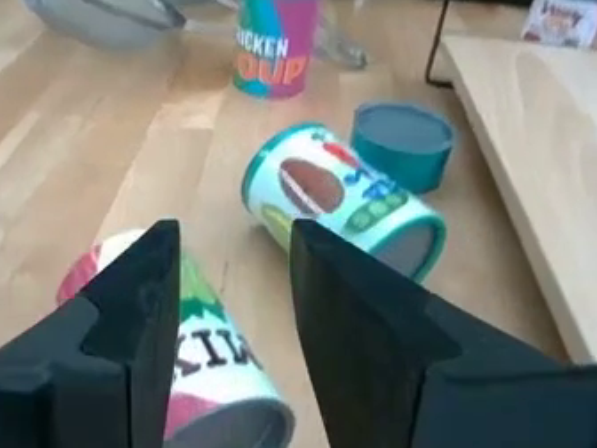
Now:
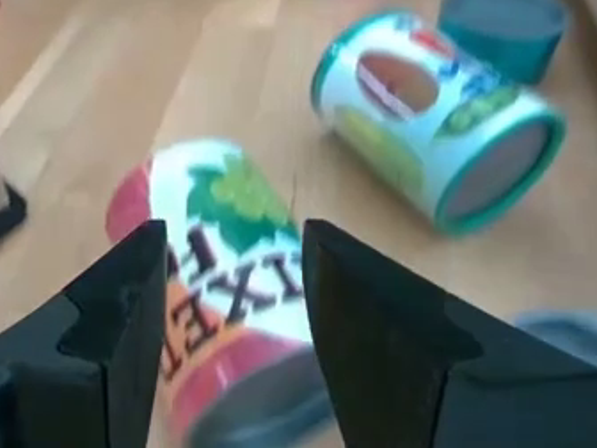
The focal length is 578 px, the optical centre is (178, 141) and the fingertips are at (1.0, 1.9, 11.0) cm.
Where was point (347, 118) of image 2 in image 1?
[271, 215]
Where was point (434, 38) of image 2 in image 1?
[342, 150]
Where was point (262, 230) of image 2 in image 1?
[192, 308]
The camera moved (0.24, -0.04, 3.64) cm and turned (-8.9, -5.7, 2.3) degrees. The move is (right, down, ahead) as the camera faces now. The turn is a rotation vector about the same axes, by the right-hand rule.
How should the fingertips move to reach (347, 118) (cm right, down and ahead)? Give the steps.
Match in image 1: (271, 215)
Lens distortion: small
Without the rotation = (271, 215) rotated by (8.9, 5.7, -2.3) degrees = (331, 120)
Shift in x = 331 - 347 = -16 px
Pixels from centre = 331 - 178 = 153 px
Depth = (focal length * move right - pixels from centre * move ahead) / shift = (578 * 0.24 - 153 * 3.64) / (-16) = (138.72 - 556.92) / (-16) = -418.2 / (-16) = 26.1 cm
Right of the camera = (x - centre x) * depth / focal length = (347 - 178) * 26.1 / 578 = 7.6 cm
Down from the camera = (y - centre y) * depth / focal length = (118 - 141) * 26.1 / 578 = -1.0 cm
From the fingertips = (right, down, depth) - fingertips = (7.6, -1.0, 26.1) - (1.0, 1.9, 11.0) = (6.6, -2.9, 15.1) cm
Would the fingertips close on that exact spot? no
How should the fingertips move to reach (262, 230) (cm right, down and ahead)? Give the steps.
Match in image 1: (192, 308)
Lens distortion: small
Without the rotation = (192, 308) rotated by (8.9, 5.7, -2.3) degrees = (253, 213)
Shift in y = 213 - 230 = -17 px
Pixels from centre = 213 - 141 = 72 px
Depth = (focal length * move down - pixels from centre * move ahead) / shift = (578 * (-0.04) - 72 * 3.64) / (-17) = (-23.12 - 262.08) / (-17) = -285.2 / (-17) = 16.8 cm
Right of the camera = (x - centre x) * depth / focal length = (262 - 178) * 16.8 / 578 = 2.4 cm
Down from the camera = (y - centre y) * depth / focal length = (230 - 141) * 16.8 / 578 = 2.6 cm
From the fingertips = (right, down, depth) - fingertips = (2.4, 2.6, 16.8) - (1.0, 1.9, 11.0) = (1.4, 0.7, 5.8) cm
Would the fingertips close on that exact spot? no
